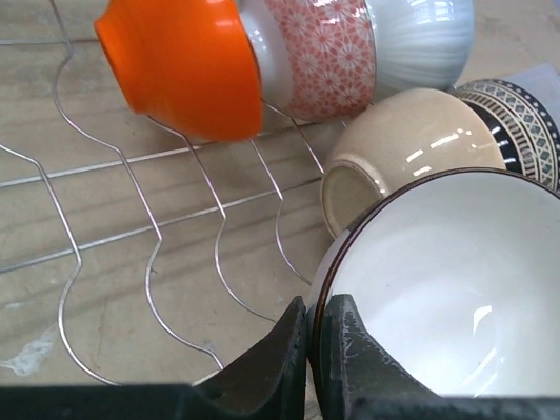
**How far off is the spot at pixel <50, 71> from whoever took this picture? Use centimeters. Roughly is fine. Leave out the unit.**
32

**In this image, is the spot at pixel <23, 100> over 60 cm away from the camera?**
Nope

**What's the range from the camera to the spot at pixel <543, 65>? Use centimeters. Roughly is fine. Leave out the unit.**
50

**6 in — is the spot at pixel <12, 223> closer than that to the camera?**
Nope

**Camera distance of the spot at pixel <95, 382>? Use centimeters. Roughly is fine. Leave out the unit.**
25

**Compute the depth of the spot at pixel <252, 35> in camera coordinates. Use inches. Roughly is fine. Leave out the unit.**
10

